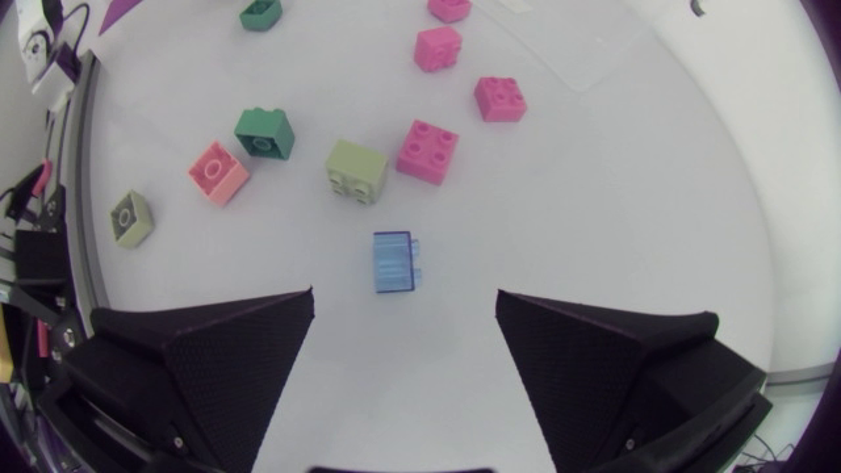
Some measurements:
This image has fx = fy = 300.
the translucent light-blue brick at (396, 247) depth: 0.15 metres.
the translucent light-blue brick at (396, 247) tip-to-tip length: 0.03 metres.
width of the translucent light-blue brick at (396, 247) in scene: 0.02 metres.
